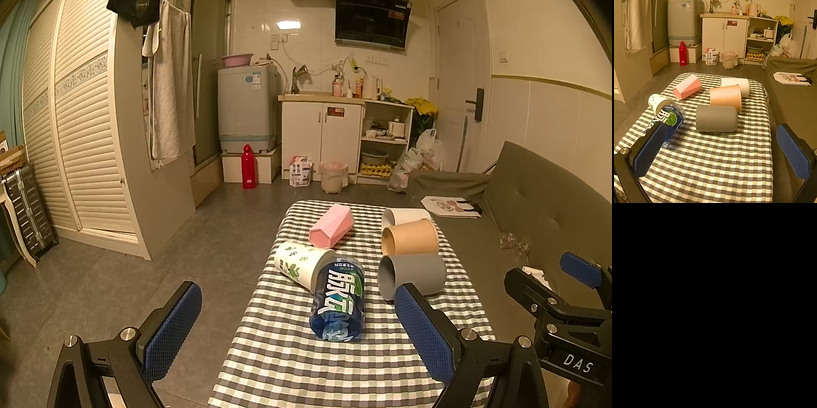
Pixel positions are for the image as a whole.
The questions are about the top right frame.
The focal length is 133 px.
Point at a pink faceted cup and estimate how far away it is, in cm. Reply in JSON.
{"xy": [688, 86], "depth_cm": 45.0}
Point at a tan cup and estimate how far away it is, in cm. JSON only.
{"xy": [726, 94], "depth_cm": 37.5}
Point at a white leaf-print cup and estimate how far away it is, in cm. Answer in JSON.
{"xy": [657, 102], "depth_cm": 33.3}
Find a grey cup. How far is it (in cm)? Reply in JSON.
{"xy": [716, 118], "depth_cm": 30.9}
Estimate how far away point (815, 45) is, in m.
1.25
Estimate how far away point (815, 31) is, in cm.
120.9
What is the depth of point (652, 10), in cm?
140.6
